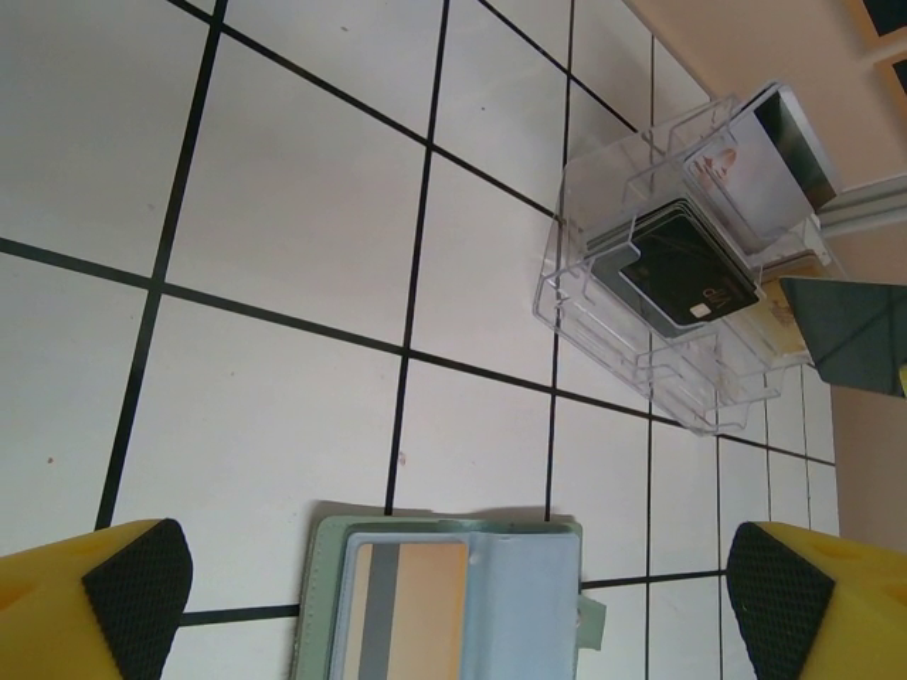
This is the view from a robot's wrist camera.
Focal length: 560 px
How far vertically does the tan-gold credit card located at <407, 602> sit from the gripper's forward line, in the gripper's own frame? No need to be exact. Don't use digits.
down: eleven centimetres
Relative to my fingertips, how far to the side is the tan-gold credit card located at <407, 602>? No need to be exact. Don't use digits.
left: two centimetres
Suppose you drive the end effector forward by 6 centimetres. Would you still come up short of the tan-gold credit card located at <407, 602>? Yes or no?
yes
